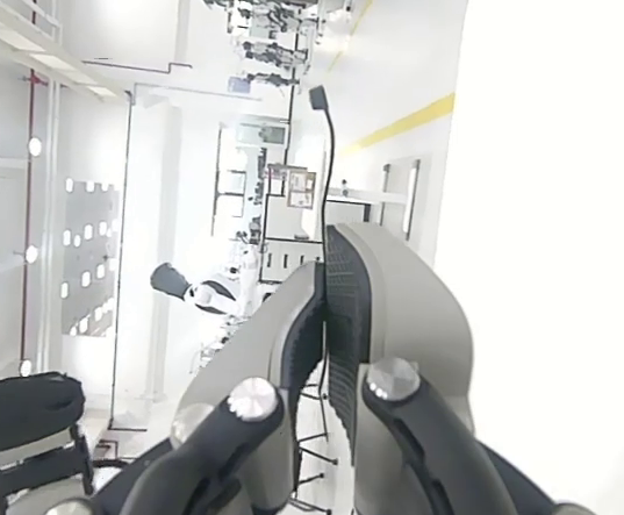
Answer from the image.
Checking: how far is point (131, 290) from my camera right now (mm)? 7388
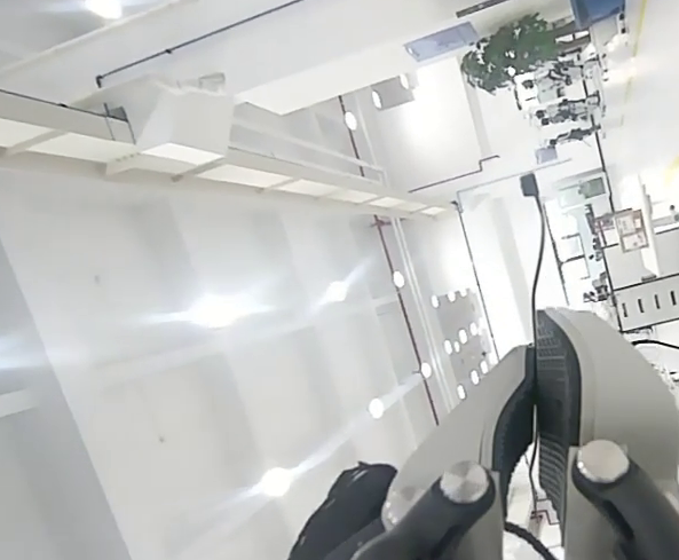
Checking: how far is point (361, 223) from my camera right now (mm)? 8048
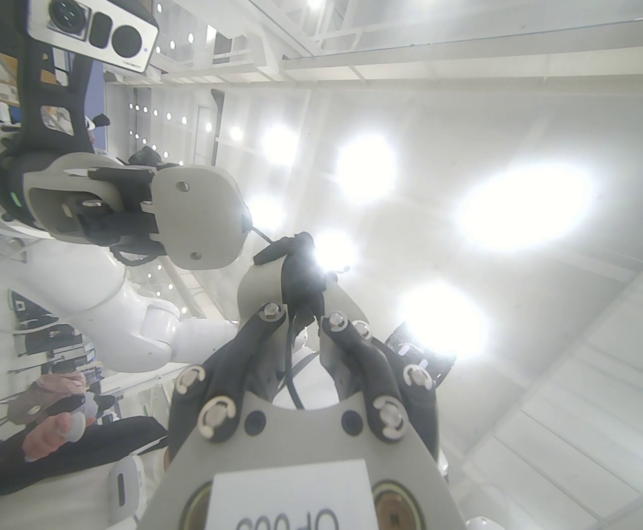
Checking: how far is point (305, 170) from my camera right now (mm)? 4852
